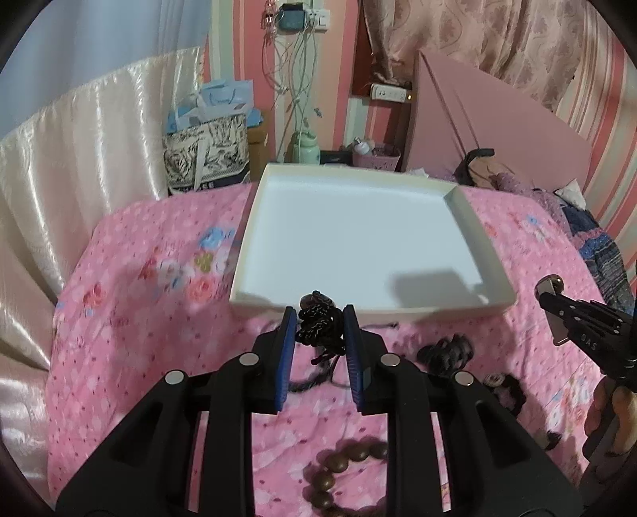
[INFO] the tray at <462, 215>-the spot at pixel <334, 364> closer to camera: spot at pixel <334, 364>
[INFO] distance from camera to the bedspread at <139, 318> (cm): 20.6
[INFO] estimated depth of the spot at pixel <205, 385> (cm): 6.4
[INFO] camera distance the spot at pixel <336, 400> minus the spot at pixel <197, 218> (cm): -12.5
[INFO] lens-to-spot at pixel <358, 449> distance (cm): 14.9
